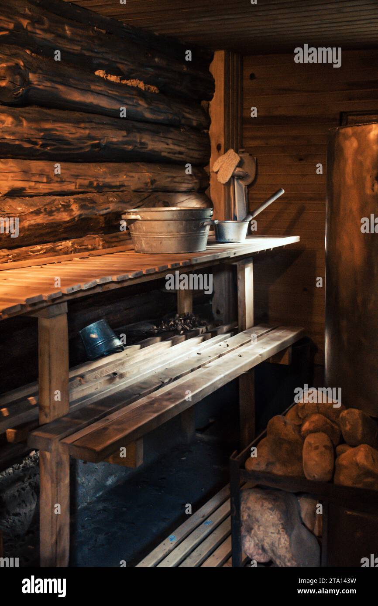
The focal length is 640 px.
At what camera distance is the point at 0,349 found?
4074mm

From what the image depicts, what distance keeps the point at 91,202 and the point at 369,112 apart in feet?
9.21

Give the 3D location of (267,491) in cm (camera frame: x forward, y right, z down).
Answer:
(347, 43, 103)

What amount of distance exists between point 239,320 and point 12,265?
256 cm

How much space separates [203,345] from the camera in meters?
5.23

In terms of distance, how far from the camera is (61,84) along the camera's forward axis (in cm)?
408

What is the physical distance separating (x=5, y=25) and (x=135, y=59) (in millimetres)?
1387

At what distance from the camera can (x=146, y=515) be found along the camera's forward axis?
471cm

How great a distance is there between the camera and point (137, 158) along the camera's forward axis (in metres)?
5.05

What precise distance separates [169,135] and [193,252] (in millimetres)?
1428

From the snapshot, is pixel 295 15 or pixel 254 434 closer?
pixel 295 15

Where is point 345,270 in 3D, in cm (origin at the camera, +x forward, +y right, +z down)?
(354, 87, -18)

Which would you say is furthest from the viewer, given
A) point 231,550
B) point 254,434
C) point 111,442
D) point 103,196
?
point 254,434

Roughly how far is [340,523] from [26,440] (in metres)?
1.68

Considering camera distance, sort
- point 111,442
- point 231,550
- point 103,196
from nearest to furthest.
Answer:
1. point 111,442
2. point 231,550
3. point 103,196

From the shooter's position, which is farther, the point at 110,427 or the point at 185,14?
the point at 185,14

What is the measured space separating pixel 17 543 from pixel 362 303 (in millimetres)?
2681

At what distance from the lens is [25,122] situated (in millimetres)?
3830

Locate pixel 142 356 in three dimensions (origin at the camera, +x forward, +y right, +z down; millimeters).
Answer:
(4684, -345, 396)

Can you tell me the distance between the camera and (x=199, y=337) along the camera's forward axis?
17.7ft

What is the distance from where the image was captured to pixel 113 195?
15.5 ft

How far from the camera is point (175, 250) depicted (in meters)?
4.36

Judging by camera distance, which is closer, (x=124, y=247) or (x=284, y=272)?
(x=124, y=247)
